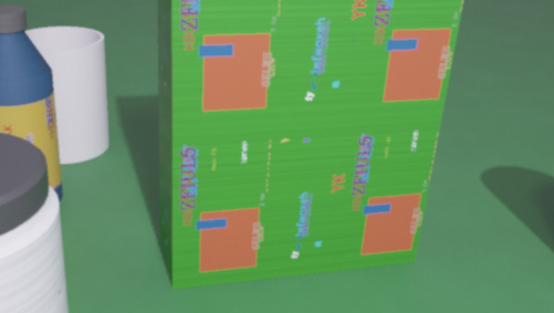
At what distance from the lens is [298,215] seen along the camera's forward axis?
16.03 inches

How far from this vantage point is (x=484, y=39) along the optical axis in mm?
1042

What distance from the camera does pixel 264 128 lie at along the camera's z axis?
0.372 m

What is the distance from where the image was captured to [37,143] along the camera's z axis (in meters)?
0.449

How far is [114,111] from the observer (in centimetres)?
66.9

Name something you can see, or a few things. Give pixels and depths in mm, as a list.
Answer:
- box (298, 116): 375 mm

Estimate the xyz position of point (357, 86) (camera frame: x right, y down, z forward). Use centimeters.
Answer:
(4.8, -4.2, 37.8)

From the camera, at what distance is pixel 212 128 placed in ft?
1.189

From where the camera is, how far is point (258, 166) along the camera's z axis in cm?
38.3

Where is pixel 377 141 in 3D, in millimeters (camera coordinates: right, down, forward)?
(63, -10, 400)

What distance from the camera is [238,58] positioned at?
0.348 metres
